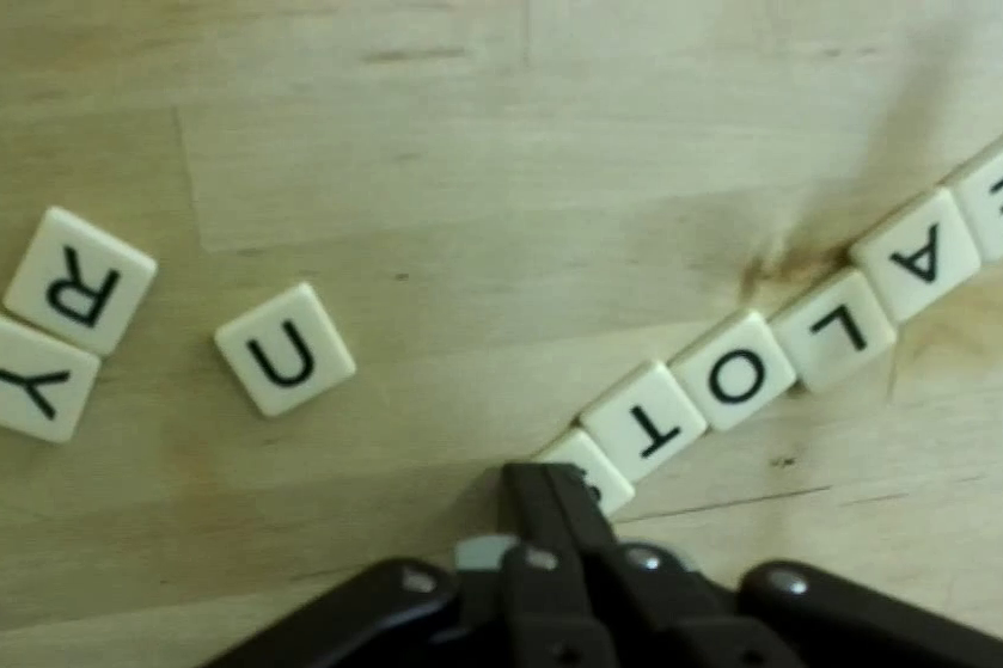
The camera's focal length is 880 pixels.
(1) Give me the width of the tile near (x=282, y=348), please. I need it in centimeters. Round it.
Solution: About 2 centimeters across.
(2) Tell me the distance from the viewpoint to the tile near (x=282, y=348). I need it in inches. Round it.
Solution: That's 6 inches.
